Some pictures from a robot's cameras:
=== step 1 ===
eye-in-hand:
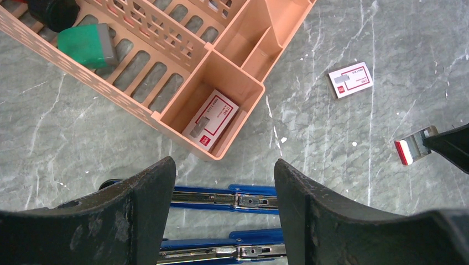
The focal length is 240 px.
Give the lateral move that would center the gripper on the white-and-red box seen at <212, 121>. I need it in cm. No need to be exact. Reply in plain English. 2 cm to the left to line up with the white-and-red box seen at <212, 121>.
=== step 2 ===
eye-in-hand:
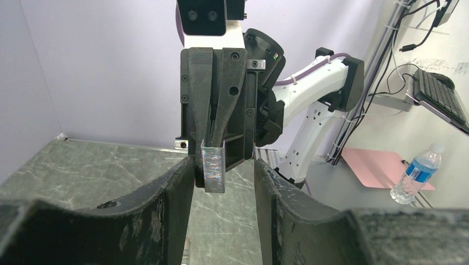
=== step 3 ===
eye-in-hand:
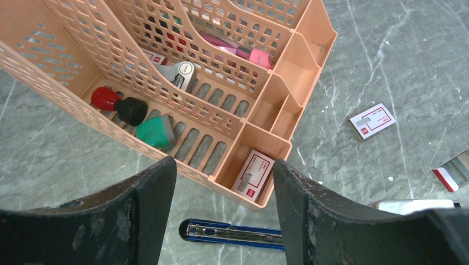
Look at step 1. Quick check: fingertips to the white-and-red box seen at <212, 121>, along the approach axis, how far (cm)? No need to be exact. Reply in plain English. The white-and-red box seen at <212, 121> is 11 cm ahead.
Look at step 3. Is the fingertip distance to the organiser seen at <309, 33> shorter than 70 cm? Yep
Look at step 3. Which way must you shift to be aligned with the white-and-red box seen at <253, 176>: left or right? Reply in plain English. right
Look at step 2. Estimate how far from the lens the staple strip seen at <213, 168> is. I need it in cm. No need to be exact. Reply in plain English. The staple strip seen at <213, 168> sits about 15 cm away.
